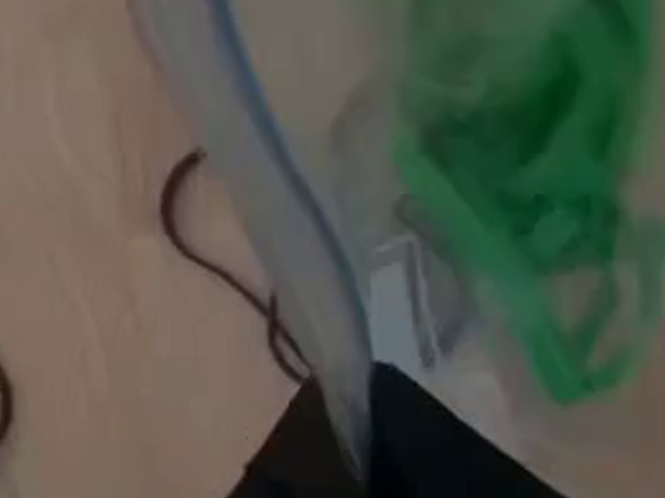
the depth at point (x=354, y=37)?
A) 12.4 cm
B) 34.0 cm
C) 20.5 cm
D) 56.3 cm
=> C
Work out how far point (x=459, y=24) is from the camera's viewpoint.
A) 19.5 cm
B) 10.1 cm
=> A
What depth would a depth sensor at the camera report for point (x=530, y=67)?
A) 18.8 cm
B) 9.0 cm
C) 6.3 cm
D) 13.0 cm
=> A
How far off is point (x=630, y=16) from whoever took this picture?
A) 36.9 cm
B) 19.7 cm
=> B
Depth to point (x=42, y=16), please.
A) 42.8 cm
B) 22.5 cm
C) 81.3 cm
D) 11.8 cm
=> B
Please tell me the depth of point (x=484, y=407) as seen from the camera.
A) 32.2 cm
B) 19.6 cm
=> B
